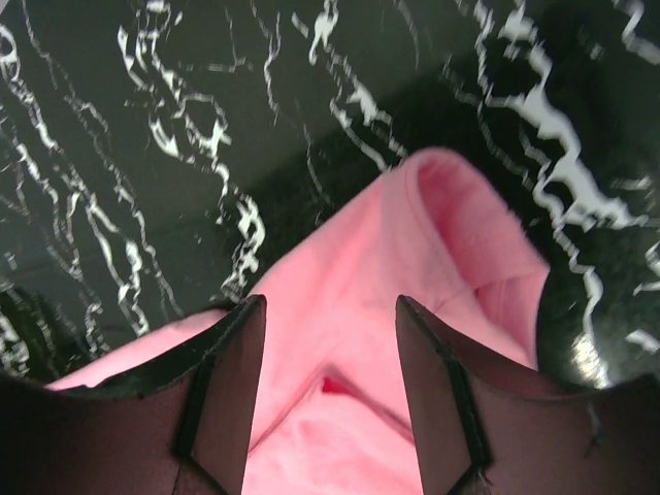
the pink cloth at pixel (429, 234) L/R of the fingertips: right
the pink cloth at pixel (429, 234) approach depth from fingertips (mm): 26
